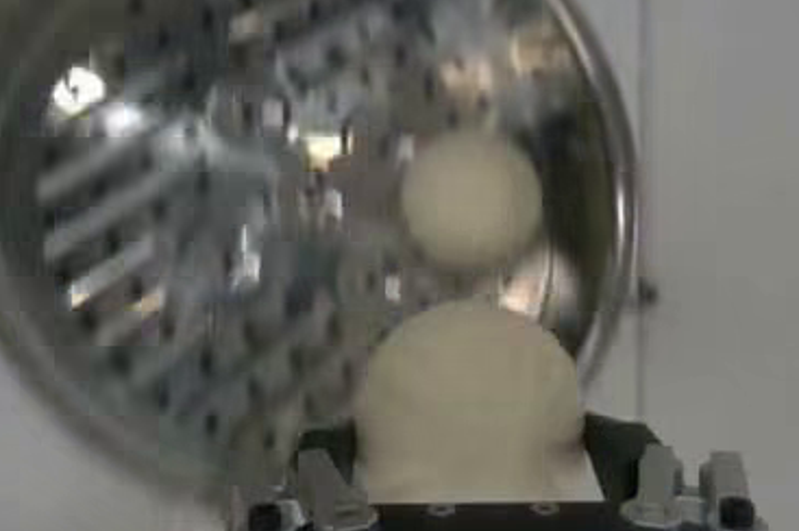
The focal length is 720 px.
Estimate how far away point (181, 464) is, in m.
0.311
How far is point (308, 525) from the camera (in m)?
0.155
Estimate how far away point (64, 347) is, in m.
0.307
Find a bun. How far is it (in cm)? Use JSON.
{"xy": [473, 199], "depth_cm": 36.0}
